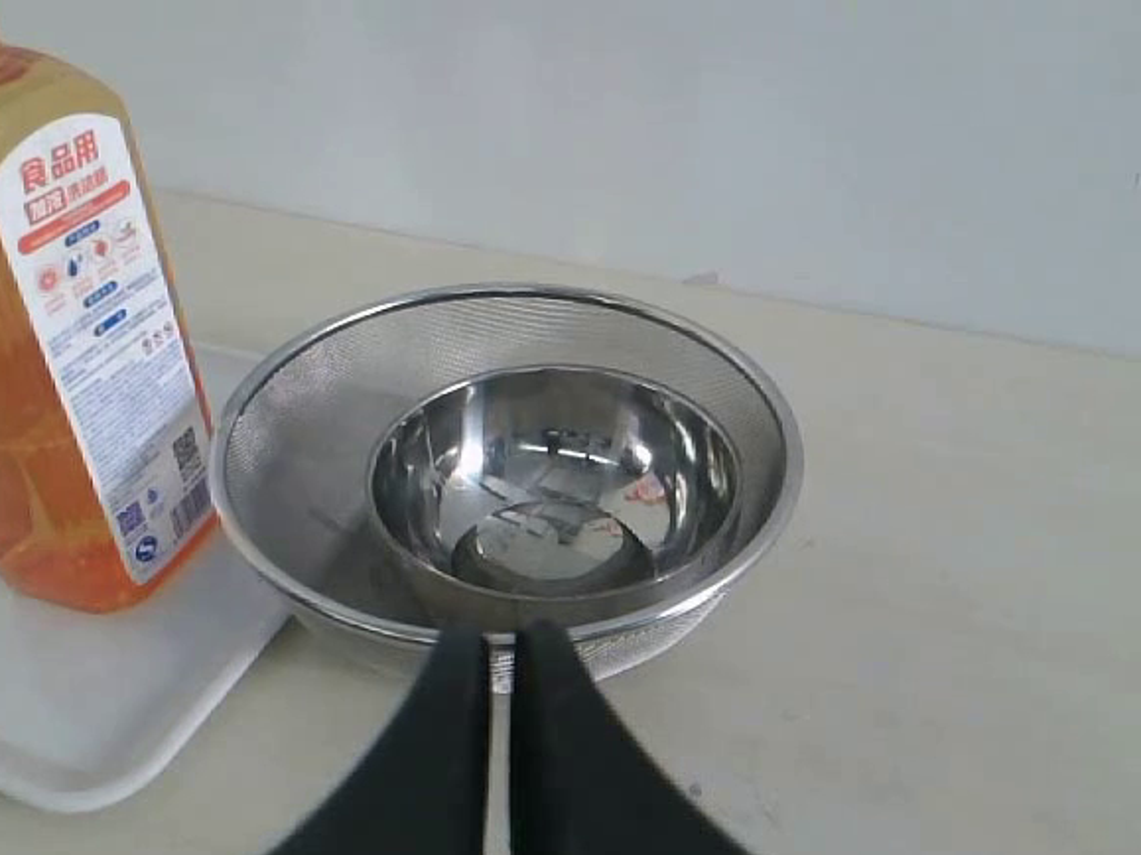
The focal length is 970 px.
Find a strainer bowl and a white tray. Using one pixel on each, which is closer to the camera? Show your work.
Strainer bowl: at (310, 422), depth: about 41.0 cm
White tray: at (62, 708), depth: about 36.2 cm
Depths: 36.2 < 41.0
Answer: white tray
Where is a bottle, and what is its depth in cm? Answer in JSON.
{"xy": [34, 345], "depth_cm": 31.9}
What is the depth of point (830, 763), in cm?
34.4
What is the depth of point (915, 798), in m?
0.332
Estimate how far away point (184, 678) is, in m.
0.372
